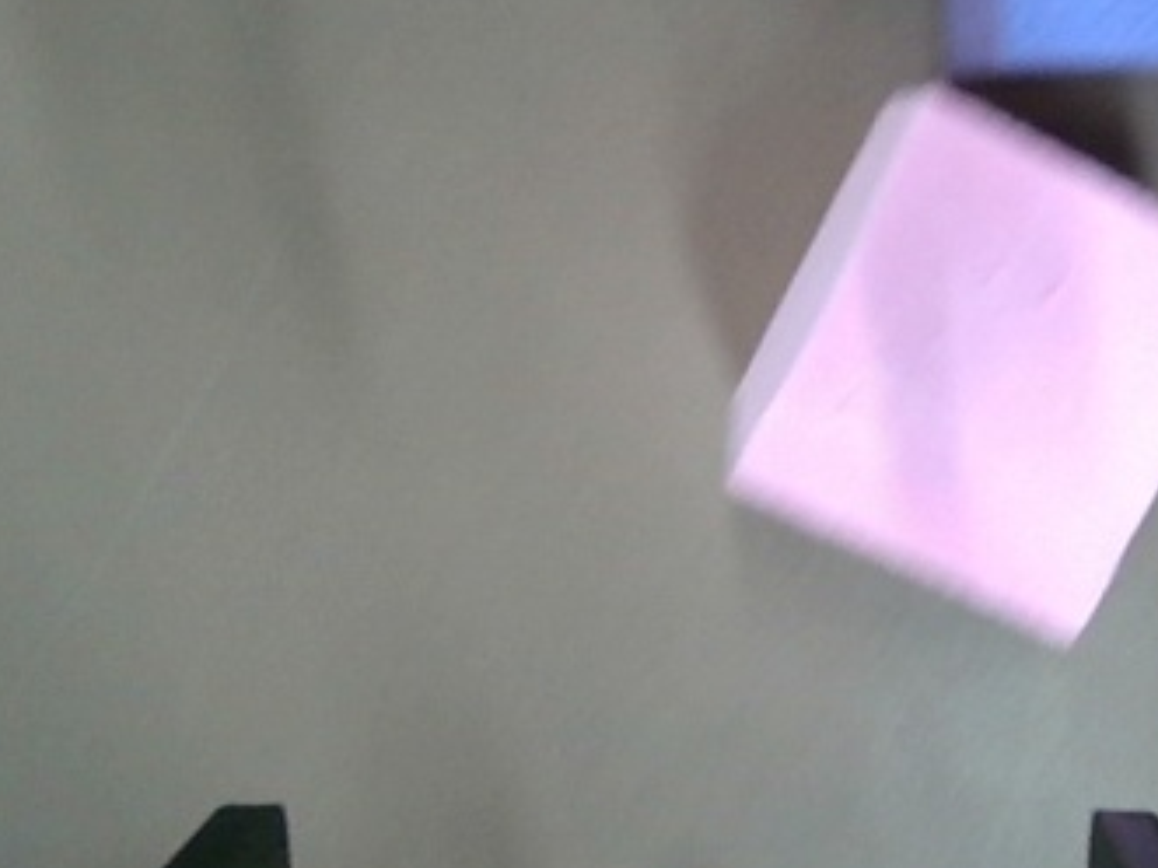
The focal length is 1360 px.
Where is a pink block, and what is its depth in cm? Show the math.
Pixel: (1009, 334)
Edge pixels: (893, 564), (1098, 166)
Apparent size = sqrt((1098 - 893)^2 + (564 - 166)^2) = 448 px
Actual size: about 6.5 cm
Distance from the camera = focal length * actual size / apparent size = 1360 * 6.5 / 448 = 19.7 cm
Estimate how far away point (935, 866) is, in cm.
27.6
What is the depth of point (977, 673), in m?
0.27
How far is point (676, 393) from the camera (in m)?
0.26
